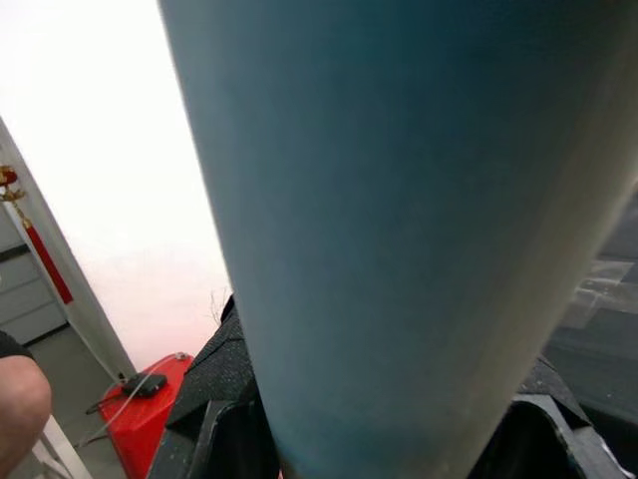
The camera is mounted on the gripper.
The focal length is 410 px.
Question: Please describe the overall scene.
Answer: A large, smooth, blue-grey object fills the centre of the view, with black gripper parts on either side of its lower end. To the left are a bright white area, a hanging red and gold ornament, a red object with a small black device and a cable on it, and a person's bare knee. The right side shows a dark grey surface with some pale, shiny patches.

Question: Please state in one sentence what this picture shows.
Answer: The picture shows a close view of a smooth blue-grey object between black gripper parts, with a red object and part of a person's bare knee at the left.

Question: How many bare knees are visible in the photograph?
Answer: One knee

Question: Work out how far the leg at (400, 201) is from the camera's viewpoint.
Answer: approx. 2.4 inches

